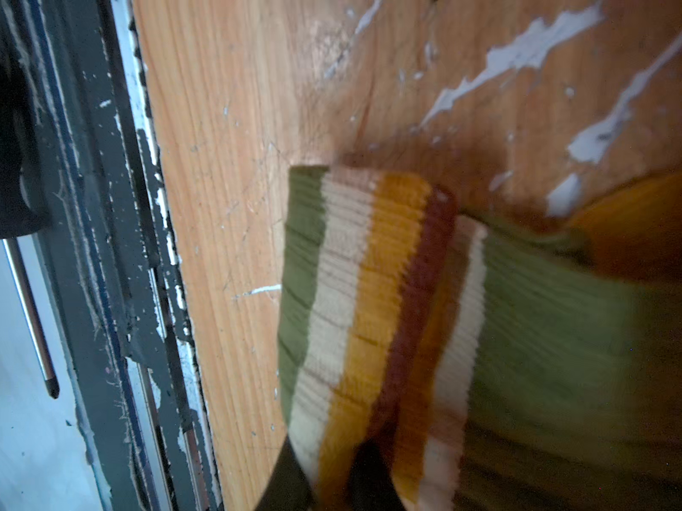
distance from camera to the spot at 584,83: 6.2 cm
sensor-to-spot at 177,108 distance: 10.4 cm
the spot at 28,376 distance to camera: 22.1 cm
